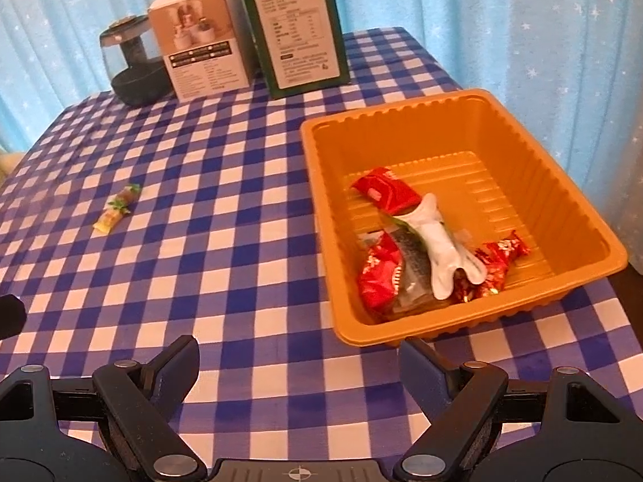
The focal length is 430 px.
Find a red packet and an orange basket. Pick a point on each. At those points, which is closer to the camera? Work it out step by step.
Red packet: pixel (380, 186), depth ≈ 40.5 cm
Orange basket: pixel (458, 145), depth ≈ 44.5 cm
Compare the depths: 40.5 < 44.5
Answer: red packet
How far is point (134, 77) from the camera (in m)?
0.700
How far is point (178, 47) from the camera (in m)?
0.639
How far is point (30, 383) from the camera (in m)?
0.073
